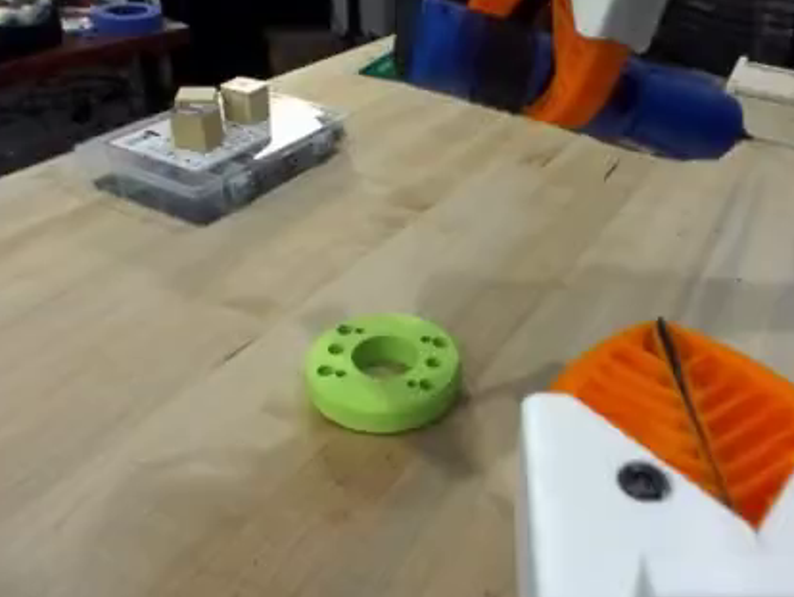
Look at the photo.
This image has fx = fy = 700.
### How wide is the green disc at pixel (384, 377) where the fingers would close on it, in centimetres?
roughly 8.3 centimetres

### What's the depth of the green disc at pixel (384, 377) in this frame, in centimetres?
The green disc at pixel (384, 377) sits about 40.1 centimetres away.

